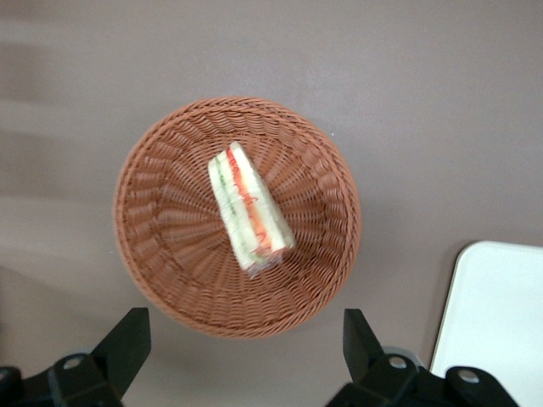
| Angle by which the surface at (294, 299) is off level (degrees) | 59° |
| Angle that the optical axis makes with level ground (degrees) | 79° |
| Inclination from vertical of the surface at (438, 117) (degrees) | 90° |
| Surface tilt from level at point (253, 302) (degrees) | 57° |
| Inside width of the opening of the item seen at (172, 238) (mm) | 273 mm |
